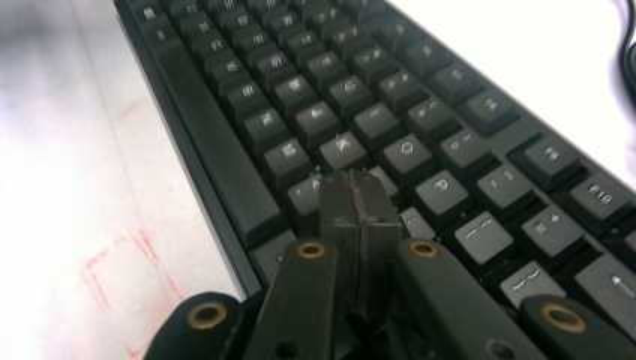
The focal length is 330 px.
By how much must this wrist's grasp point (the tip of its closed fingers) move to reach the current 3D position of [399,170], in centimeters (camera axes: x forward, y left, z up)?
(0.4, -2.0, 1.0)

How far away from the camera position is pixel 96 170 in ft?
0.49

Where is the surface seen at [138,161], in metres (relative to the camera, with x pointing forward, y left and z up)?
(0.151, 0.083, 0.008)

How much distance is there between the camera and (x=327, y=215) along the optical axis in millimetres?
78

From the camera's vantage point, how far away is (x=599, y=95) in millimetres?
156

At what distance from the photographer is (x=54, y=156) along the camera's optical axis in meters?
0.15

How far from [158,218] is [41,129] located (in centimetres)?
8.9

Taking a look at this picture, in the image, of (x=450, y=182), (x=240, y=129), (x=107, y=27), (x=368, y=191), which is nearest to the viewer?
(x=368, y=191)

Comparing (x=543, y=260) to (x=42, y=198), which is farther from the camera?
(x=42, y=198)

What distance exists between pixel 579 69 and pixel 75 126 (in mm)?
258

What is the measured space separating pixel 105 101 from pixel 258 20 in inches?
3.62

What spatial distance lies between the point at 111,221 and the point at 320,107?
0.328 ft

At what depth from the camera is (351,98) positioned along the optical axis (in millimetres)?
135

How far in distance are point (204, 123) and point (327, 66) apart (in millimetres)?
59

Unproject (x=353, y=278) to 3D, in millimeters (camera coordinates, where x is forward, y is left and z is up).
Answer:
(77, -8, -23)

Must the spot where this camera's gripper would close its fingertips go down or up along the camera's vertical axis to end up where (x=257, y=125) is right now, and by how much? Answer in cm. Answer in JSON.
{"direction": "up", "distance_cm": 2.9}

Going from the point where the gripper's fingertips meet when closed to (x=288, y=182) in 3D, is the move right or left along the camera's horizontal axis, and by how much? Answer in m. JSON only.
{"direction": "left", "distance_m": 0.019}

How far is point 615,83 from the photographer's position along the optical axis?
0.523 ft

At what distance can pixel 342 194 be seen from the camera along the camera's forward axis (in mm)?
86

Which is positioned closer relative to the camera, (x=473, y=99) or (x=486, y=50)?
(x=473, y=99)

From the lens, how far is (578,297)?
93mm

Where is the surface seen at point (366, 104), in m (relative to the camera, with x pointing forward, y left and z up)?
(0.134, -0.020, 0.031)

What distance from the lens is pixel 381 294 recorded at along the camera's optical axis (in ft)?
0.25

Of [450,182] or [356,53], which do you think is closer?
[450,182]

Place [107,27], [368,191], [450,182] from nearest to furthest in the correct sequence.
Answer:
[368,191], [450,182], [107,27]

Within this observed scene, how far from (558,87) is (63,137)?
0.25 meters

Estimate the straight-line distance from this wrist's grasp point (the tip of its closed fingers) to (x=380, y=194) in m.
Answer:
0.03
